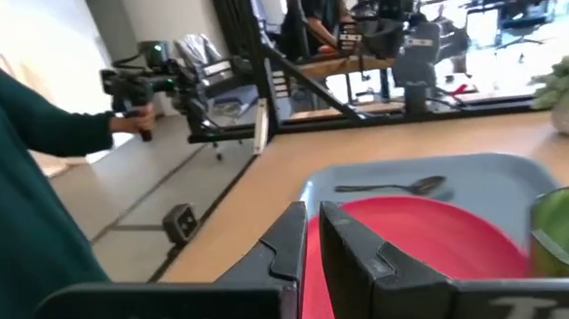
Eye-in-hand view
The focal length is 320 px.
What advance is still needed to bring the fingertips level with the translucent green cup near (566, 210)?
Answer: 0.064m
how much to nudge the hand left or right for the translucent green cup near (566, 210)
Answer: 0.149m to the right
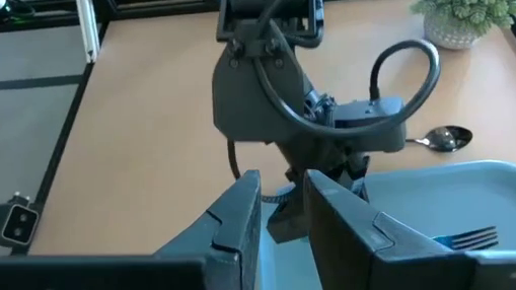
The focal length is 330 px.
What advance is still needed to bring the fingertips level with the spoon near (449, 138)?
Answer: 0.330m
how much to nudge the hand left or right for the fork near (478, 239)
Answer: 0.251m to the right
